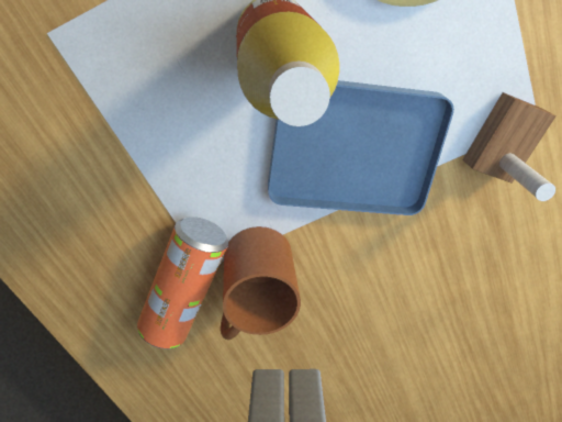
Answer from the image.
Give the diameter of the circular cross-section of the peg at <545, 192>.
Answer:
Roughly 0.016 m.
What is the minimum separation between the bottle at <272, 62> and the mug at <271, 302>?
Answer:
Roughly 0.155 m.
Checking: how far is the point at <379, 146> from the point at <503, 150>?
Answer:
Roughly 0.113 m.
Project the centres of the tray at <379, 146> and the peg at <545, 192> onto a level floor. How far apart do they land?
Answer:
Roughly 0.141 m.
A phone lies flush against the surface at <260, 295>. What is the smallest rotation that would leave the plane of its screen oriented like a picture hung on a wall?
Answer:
Roughly 0°.
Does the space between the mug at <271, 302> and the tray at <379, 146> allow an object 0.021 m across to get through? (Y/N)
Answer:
Y.
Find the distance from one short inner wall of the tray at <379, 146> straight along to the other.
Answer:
Roughly 0.152 m.
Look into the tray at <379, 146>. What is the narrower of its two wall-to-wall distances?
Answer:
Roughly 0.116 m.
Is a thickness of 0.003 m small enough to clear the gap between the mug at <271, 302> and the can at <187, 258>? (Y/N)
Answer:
Y.
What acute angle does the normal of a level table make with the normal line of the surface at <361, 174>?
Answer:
Roughly 0°.
